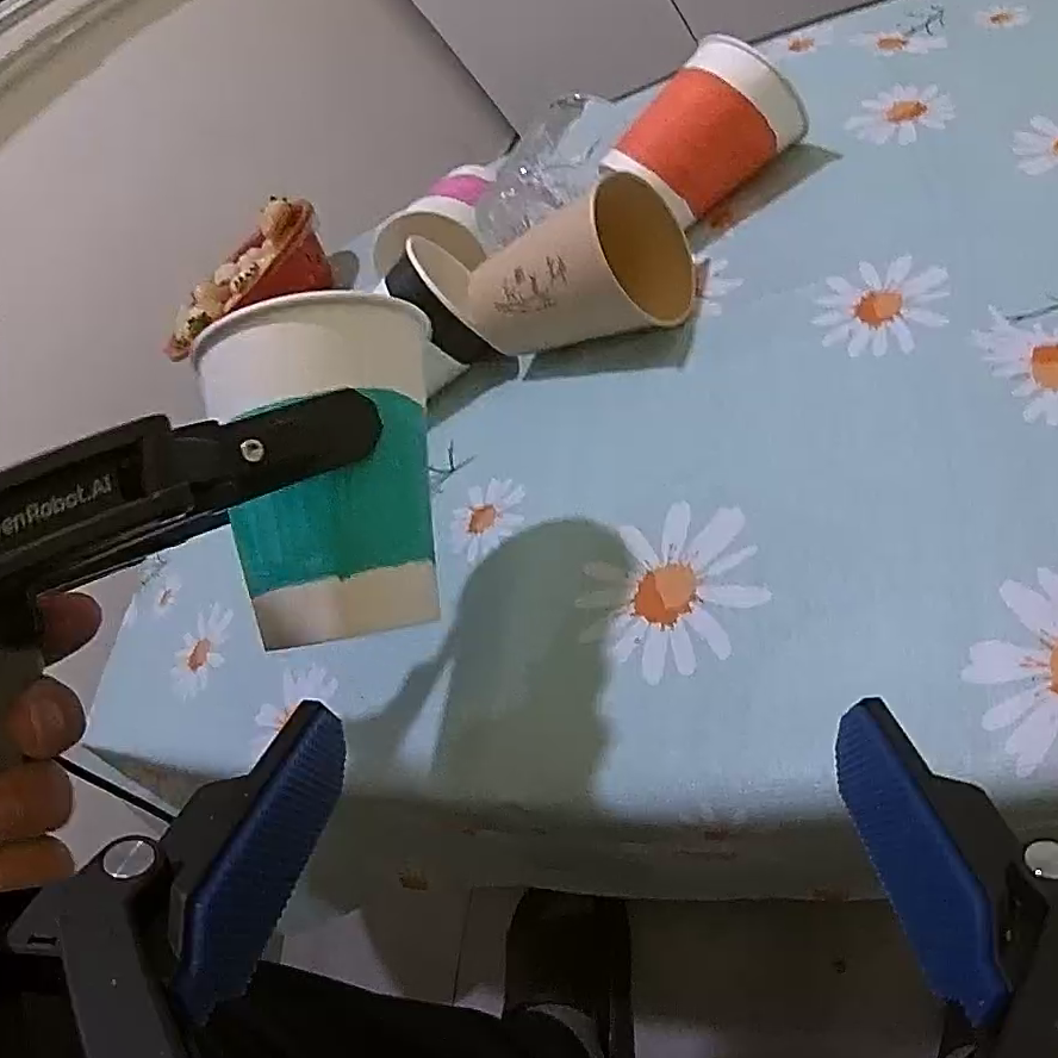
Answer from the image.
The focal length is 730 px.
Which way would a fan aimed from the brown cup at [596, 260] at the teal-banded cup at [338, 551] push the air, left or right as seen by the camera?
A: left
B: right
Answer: A
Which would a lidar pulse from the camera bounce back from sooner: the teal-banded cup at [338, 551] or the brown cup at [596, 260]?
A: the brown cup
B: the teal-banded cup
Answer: B
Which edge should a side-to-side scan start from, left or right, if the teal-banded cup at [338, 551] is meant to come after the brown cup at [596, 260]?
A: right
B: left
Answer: A
